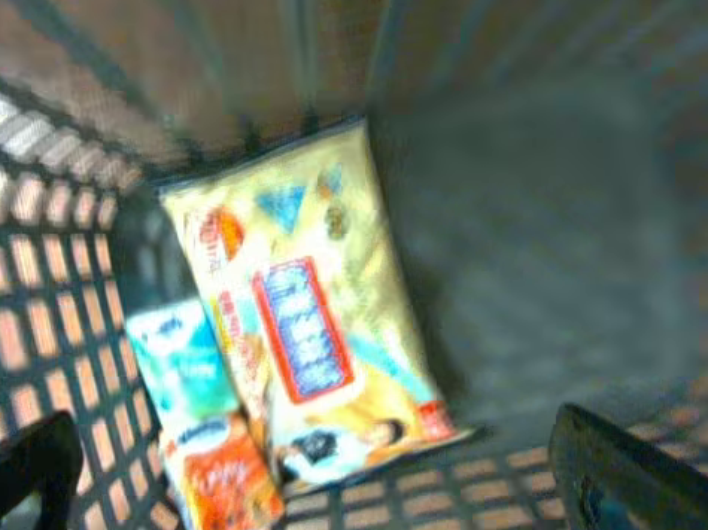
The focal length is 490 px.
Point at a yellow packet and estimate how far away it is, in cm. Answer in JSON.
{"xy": [304, 294], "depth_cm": 27.7}
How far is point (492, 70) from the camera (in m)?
0.263
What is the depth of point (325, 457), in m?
0.272
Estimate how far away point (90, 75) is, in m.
0.178
